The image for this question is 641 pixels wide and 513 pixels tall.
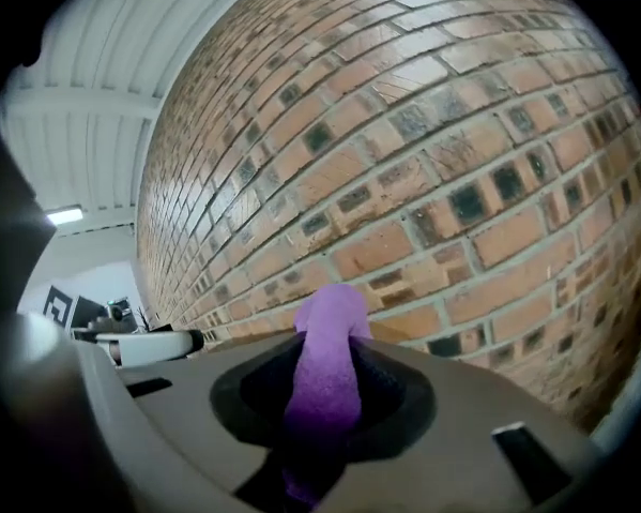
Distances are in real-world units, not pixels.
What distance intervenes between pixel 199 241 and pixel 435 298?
57.9cm

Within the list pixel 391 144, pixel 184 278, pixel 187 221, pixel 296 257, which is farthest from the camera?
pixel 184 278

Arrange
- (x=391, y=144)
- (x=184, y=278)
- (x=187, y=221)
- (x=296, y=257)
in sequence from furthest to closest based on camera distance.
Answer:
(x=184, y=278)
(x=187, y=221)
(x=296, y=257)
(x=391, y=144)

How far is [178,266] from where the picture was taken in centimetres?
57.5

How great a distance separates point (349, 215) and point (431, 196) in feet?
0.353

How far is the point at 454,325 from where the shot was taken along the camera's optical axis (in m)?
0.176

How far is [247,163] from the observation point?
0.278 meters

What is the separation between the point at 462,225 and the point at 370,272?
0.433ft

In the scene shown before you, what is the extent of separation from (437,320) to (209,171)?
1.871 feet

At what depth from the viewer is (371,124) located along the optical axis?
0.567 feet

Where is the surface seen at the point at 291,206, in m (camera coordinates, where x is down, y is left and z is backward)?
(-0.081, 0.047, -0.252)

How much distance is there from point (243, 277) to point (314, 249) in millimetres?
203

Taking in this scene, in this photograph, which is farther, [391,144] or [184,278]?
[184,278]

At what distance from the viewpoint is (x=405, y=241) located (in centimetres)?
18.9

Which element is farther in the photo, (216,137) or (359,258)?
(216,137)

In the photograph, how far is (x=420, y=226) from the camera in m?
0.178

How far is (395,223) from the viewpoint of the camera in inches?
7.48

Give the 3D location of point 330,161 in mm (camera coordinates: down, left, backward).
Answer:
(-135, -14, -209)

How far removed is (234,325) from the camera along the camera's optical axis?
42.2 cm

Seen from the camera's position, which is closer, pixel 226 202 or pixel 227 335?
pixel 226 202

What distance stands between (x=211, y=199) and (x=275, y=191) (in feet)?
0.747

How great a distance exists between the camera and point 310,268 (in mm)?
260

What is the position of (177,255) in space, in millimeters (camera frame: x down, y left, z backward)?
(-3, 617, -559)
